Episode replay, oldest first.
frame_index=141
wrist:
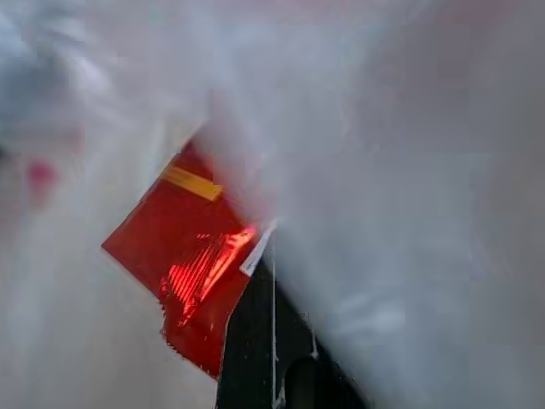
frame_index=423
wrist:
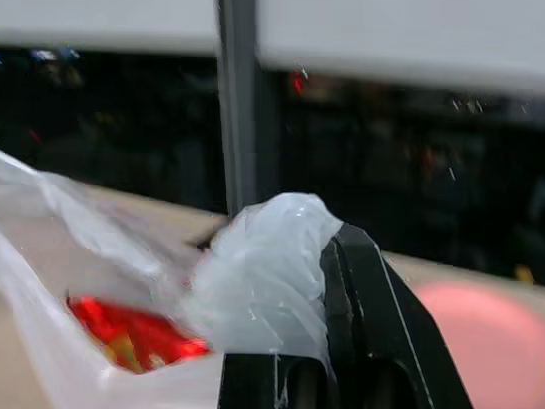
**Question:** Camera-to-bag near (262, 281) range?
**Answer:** 7.2 centimeters

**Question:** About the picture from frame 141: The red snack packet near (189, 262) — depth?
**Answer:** 10.2 centimeters

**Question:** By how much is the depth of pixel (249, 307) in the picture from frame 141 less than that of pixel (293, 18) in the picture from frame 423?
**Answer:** 65.7 centimeters

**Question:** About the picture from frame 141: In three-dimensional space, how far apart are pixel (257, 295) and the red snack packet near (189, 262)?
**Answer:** 3.3 centimeters

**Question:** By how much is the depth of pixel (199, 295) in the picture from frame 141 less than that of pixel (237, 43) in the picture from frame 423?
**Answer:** 64.6 centimeters

